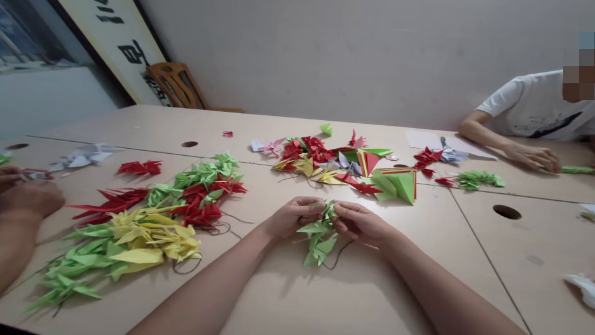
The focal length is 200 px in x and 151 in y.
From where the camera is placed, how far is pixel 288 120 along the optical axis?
3.170ft

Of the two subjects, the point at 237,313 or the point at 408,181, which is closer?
the point at 237,313

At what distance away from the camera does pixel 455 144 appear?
775mm

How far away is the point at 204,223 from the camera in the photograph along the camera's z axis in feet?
1.285

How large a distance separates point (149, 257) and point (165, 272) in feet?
0.136

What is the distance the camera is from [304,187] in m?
0.516

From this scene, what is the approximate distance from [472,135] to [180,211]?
1065 mm

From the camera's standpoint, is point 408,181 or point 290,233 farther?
point 408,181

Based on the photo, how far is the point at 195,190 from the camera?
0.455 metres

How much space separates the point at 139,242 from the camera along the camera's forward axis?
346mm

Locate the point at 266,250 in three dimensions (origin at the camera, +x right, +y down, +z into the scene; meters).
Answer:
(-0.051, 0.183, 0.318)

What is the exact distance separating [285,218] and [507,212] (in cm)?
53.1

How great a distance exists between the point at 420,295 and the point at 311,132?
725 millimetres

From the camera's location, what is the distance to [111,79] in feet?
5.299

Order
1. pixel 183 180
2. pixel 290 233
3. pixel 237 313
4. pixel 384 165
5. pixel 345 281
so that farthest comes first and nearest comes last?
pixel 384 165
pixel 183 180
pixel 290 233
pixel 345 281
pixel 237 313

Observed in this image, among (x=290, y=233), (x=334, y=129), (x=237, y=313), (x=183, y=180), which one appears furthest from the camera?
(x=334, y=129)

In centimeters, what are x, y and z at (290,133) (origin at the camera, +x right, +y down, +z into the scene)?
(-2.6, -17.9, 82.6)

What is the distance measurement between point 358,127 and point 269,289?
2.647 feet

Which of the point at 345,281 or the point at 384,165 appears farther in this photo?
the point at 384,165

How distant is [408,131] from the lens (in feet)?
2.878

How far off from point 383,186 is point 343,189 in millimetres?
100

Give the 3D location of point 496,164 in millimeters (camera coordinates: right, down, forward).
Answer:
(667, -15, 650)

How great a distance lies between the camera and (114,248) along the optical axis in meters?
0.335
